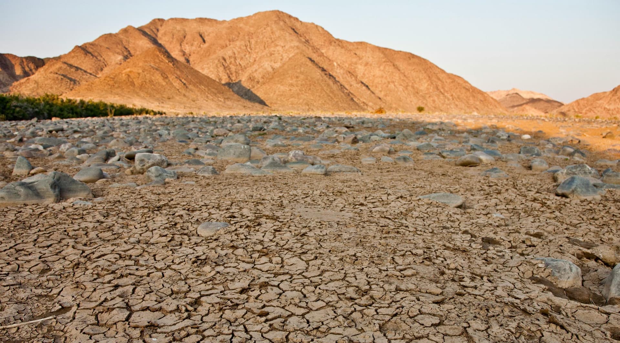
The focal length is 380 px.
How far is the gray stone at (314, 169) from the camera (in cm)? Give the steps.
Edges: (301, 170), (326, 172)
Actual span ≈ 23.3 cm
Span in the image = √((326 − 301)² + (172 − 170)²) = 25 px
Distance from the camera = focal length × actual span / span in the image = 380 × 23.3 / 25 = 354.2 cm
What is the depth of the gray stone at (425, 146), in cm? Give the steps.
Edges: (416, 148), (435, 148)
Actual span ≈ 25.7 cm
Span in the image = 435 − 416 = 19 px
Distance from the camera = focal length × actual span / span in the image = 380 × 25.7 / 19 = 514.0 cm
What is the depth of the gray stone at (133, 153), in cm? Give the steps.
Edges: (124, 157), (153, 151)
Actual span ≈ 31.4 cm
Span in the image = √((153 − 124)² + (157 − 151)²) = 30 px
Distance from the camera = focal length × actual span / span in the image = 380 × 31.4 / 30 = 397.7 cm
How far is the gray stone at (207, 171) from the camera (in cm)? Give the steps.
Edges: (195, 172), (218, 172)
Actual span ≈ 20.2 cm
Span in the image = 218 − 195 = 23 px
Distance from the camera = focal length × actual span / span in the image = 380 × 20.2 / 23 = 333.7 cm
